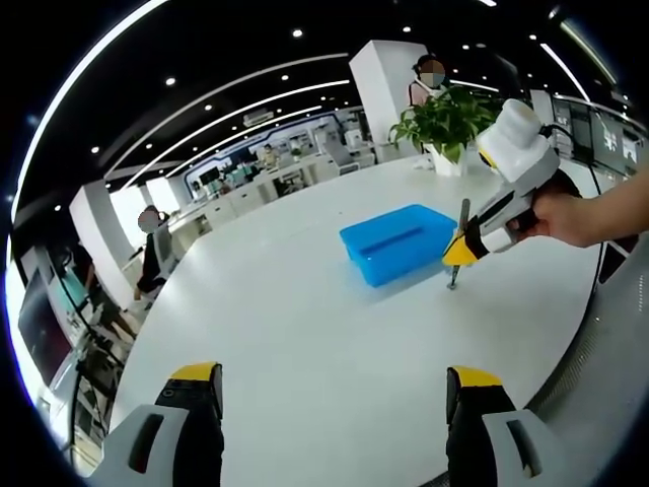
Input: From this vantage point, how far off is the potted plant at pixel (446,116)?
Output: Somewhere near 0.479 m.
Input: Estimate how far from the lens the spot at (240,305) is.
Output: Maybe 0.368 m.
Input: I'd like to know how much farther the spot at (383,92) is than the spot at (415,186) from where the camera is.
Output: That's about 1.381 m.
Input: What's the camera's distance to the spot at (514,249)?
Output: I'd say 0.272 m.
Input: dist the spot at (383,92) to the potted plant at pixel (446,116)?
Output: Estimated: 2.317 m.
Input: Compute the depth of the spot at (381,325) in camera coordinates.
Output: 0.251 m from the camera.
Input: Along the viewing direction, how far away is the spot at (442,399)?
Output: Looks like 0.153 m.
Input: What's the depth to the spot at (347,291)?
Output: It's about 0.320 m away.
